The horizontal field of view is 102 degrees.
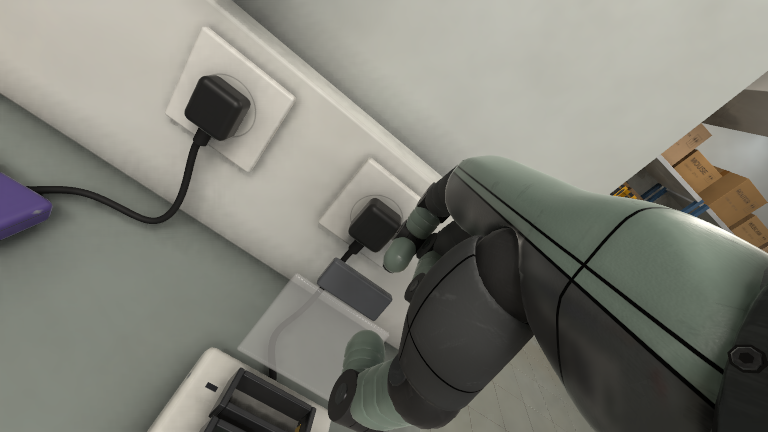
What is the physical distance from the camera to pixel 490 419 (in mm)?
1803

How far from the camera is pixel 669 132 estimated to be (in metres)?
0.307

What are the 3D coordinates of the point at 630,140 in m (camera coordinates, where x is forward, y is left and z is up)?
(0.313, -0.246, 0.075)

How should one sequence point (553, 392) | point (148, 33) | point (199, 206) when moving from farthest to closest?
point (553, 392) > point (199, 206) > point (148, 33)

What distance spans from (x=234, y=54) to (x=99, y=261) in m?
0.189

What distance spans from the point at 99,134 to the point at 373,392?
342 mm

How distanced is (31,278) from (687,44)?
21.14 inches

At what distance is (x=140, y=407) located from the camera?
19.6 centimetres

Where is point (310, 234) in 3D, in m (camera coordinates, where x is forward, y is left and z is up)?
(0.320, 0.075, -0.019)

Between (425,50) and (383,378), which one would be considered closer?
(383,378)

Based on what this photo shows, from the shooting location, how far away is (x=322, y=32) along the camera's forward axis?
0.292m

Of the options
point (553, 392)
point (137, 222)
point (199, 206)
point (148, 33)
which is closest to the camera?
point (148, 33)

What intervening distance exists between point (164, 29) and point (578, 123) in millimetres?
375

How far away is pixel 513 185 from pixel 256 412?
0.729ft

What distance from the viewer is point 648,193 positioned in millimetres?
3080

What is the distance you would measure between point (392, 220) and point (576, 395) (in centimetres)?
21.0

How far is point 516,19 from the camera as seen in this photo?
276mm

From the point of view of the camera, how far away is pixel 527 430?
1.963 metres

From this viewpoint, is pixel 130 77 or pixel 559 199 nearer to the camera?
pixel 559 199

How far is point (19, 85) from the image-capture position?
0.276 m

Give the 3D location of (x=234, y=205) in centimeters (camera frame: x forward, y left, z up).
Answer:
(31.2, 14.9, 1.0)

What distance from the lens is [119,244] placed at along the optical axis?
0.258 m

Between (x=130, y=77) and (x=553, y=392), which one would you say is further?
(x=553, y=392)
